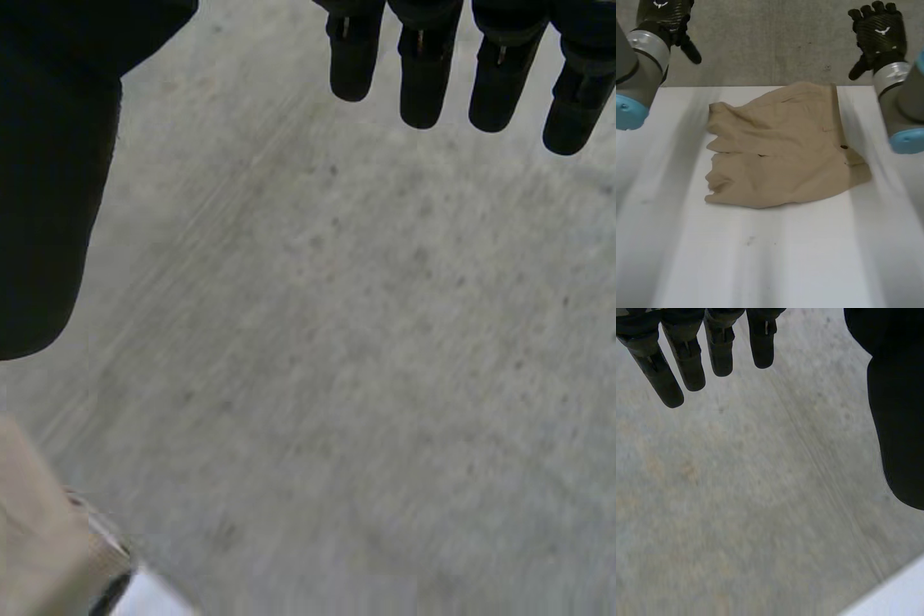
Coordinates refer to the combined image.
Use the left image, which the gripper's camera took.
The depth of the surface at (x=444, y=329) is 18in.
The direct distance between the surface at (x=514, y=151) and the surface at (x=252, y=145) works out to 10in.
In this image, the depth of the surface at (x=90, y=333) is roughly 20in.
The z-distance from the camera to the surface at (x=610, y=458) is 16in.
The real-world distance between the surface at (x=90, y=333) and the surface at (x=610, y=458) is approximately 19in.
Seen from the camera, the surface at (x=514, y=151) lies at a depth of 18in.
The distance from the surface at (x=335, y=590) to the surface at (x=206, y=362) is 9in.
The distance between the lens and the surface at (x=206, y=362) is 20in.
